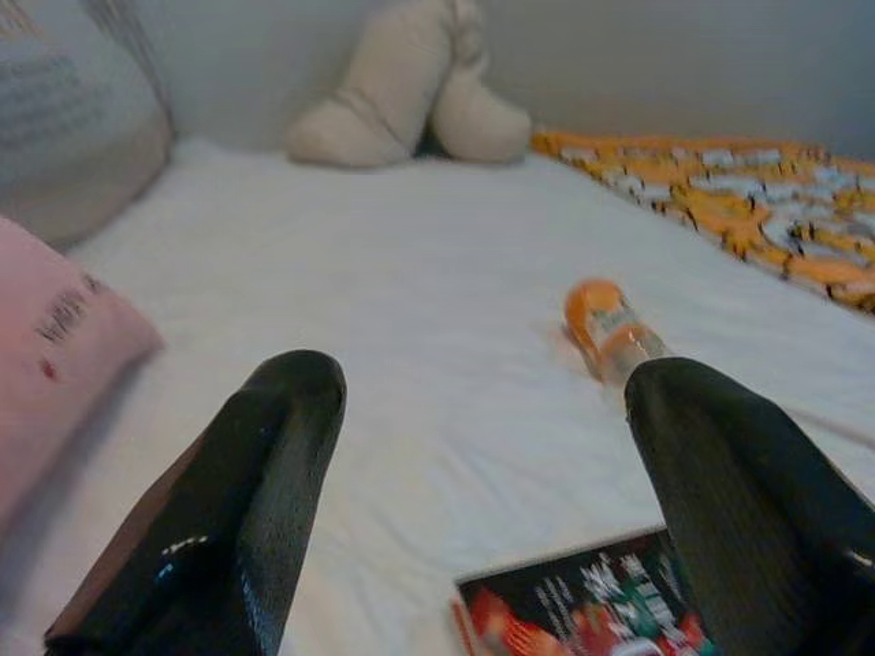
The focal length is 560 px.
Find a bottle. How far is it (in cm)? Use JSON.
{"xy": [615, 340], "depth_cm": 46.4}
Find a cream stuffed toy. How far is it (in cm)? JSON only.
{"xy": [417, 67], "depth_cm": 104.4}
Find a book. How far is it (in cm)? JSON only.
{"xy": [615, 597], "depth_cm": 27.0}
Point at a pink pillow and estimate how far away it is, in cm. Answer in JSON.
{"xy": [71, 334], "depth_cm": 33.1}
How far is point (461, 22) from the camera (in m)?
1.041
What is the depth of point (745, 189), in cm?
99.2
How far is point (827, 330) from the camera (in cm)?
56.6
